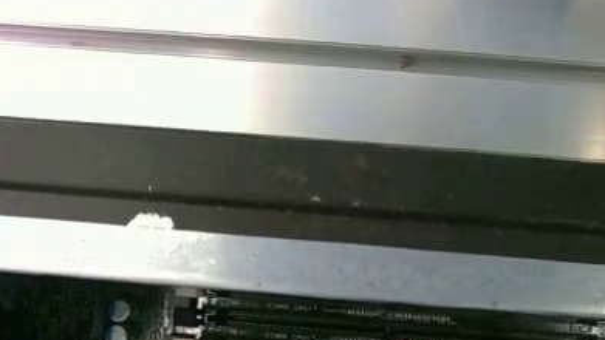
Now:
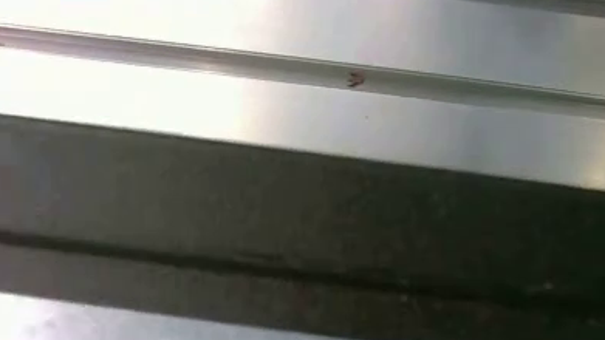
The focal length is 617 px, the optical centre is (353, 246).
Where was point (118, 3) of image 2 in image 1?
[193, 3]
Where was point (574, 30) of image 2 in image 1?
[601, 7]
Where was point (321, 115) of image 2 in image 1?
[379, 95]
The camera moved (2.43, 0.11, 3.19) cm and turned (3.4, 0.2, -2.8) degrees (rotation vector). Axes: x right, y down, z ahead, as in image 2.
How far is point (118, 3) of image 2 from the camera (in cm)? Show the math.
Same point in image 1: (193, 3)
Lens distortion: small
Without the rotation = (193, 3) rotated by (-3.4, -0.2, 2.8) degrees = (205, 37)
Parallax in x = 205 - 118 = 87 px
Pixels from centre = 205 - 353 = -148 px
Depth = (focal length · move right - pixels from centre · move ahead) / parallax = (617 · 2.43 - (-148) · 3.19) / 87 = (1499.31 - (-472.12)) / 87 = 1971.43 / 87 = 22.7 cm
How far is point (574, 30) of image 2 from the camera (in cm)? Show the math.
Same point in image 1: (601, 7)
Lens distortion: small
Without the rotation = (601, 7) rotated by (-3.4, -0.2, 2.8) degrees = (604, 60)
Parallax in x = 604 - 574 = 30 px
Pixels from centre = 604 - 353 = 251 px
Depth = (focal length · move right - pixels from centre · move ahead) / parallax = (617 · 2.43 - 251 · 3.19) / 30 = (1499.31 - 800.69) / 30 = 698.62 / 30 = 23.3 cm
